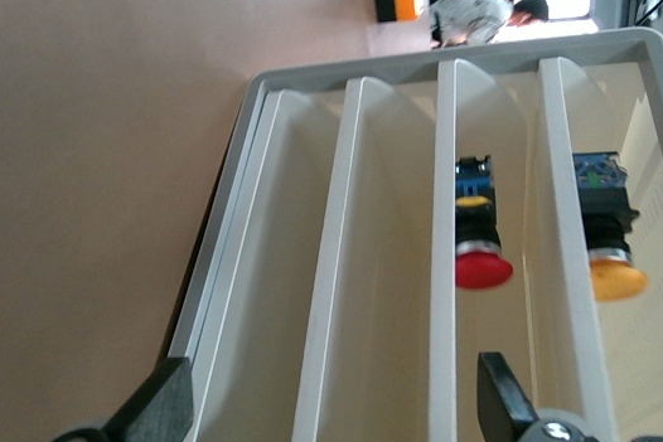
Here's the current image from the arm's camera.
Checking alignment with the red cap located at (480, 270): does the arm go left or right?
right
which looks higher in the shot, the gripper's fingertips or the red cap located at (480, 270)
the red cap located at (480, 270)
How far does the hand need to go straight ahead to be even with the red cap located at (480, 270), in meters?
0.100
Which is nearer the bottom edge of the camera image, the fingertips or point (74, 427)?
point (74, 427)
